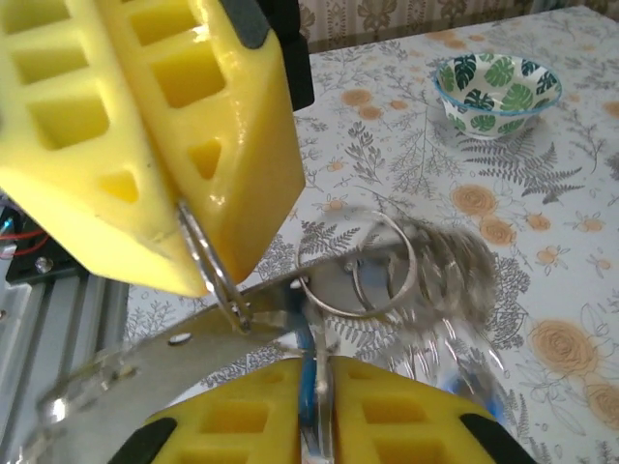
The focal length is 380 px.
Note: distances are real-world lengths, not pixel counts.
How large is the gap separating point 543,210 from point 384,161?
0.156 metres

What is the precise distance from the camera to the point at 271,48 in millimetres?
62

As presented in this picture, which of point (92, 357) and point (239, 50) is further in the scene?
point (92, 357)

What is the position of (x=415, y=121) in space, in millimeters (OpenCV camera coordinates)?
(121, -130, 443)

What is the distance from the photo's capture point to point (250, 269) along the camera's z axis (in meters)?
0.064

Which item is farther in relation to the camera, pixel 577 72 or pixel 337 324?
pixel 577 72

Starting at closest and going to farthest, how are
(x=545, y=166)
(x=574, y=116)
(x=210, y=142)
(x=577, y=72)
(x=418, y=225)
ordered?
(x=210, y=142) < (x=418, y=225) < (x=545, y=166) < (x=574, y=116) < (x=577, y=72)

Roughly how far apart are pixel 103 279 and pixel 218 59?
0.325m

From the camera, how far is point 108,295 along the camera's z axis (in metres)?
0.320

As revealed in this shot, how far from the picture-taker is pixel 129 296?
0.316 metres

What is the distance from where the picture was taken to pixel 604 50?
1.690 feet

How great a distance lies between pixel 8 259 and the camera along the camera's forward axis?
34.8cm

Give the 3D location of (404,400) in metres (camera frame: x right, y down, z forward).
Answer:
(0.017, 0.032, 0.070)

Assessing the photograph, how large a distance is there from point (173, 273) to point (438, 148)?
39.9 centimetres

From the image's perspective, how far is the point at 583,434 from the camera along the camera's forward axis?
224mm

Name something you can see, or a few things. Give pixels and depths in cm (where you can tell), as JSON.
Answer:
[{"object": "keyring", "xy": [412, 260]}, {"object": "flat silver key", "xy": [145, 372]}, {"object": "thin blue-edged key", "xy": [308, 372], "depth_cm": 7.8}]

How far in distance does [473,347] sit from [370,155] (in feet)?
0.737

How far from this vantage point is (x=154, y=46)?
0.061 m
